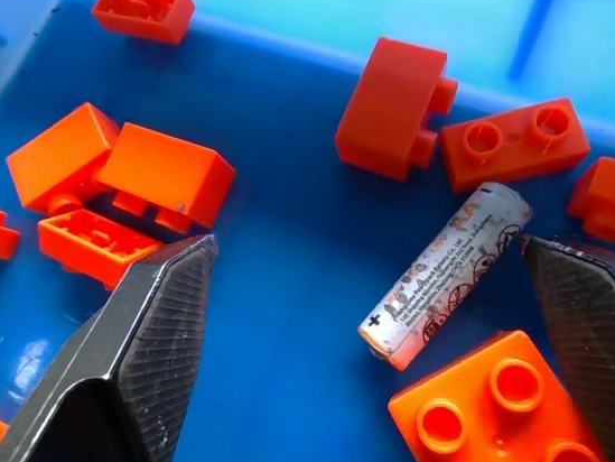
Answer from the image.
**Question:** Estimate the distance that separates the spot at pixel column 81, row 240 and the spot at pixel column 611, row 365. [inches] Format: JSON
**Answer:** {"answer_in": 5.1}

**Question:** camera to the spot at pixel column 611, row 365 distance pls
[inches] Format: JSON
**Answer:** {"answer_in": 2.9}

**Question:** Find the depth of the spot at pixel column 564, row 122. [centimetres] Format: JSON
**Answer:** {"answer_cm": 11.5}

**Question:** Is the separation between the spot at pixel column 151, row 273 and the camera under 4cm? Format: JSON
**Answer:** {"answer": false}

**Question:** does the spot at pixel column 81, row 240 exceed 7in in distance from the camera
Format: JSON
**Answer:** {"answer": false}

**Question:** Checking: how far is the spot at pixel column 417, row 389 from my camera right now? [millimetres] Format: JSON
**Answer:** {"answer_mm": 98}

